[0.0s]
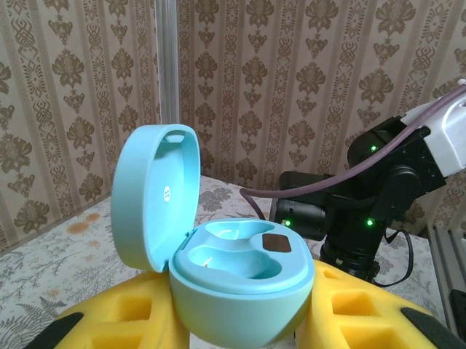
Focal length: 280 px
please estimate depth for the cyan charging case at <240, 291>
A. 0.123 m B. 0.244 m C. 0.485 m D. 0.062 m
D
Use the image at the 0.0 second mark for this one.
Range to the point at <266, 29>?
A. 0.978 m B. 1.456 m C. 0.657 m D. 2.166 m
C
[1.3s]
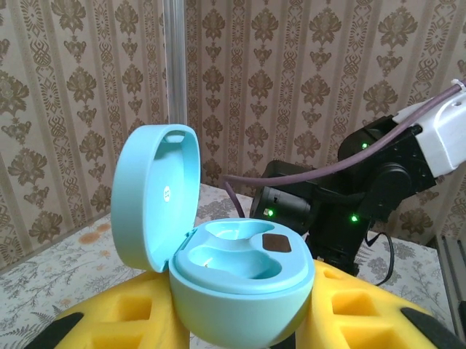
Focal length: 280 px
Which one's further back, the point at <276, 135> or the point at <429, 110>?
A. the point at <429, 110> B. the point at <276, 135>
B
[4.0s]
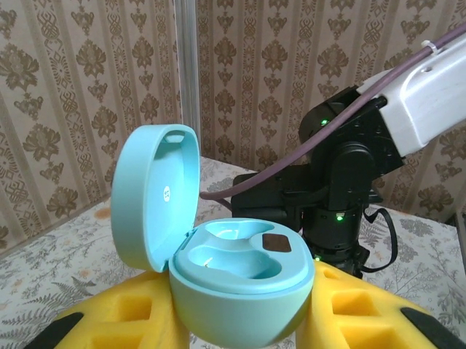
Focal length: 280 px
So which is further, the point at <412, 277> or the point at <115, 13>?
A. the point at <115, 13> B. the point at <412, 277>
A
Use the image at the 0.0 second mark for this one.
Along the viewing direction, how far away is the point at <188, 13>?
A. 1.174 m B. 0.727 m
B
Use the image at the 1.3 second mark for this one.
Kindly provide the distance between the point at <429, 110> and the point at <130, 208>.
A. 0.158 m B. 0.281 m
B
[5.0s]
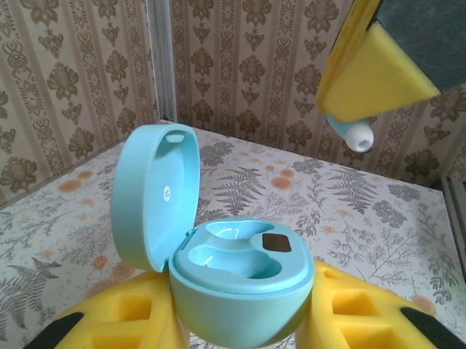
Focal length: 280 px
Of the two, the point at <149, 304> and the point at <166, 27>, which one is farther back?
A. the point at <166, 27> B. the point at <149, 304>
A
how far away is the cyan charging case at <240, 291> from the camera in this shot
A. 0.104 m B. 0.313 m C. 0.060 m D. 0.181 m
C
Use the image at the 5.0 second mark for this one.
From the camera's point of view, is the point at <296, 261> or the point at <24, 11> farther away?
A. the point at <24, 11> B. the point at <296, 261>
A
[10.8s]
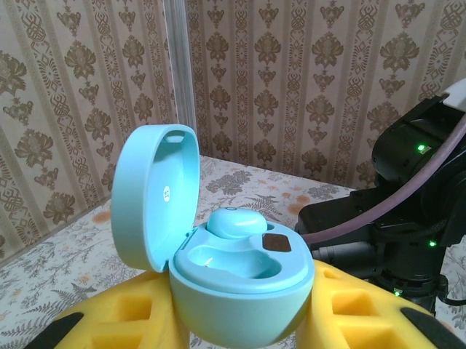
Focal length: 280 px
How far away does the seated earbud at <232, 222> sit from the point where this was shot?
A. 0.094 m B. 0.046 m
A
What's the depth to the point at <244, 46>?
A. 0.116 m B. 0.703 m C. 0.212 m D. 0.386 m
B
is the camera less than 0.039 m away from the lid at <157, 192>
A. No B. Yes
A
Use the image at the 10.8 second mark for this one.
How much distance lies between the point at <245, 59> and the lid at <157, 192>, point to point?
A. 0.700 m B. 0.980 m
A
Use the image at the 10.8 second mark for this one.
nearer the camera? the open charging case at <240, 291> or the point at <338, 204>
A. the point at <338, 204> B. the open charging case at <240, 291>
B
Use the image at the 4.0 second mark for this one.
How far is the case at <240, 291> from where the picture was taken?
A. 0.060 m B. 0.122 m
A
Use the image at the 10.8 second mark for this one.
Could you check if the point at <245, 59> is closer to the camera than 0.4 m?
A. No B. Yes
A
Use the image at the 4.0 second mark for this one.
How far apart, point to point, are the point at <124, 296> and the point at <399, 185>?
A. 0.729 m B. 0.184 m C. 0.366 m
A
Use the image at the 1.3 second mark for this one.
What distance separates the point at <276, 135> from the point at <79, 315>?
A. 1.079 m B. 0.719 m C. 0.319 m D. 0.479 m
B
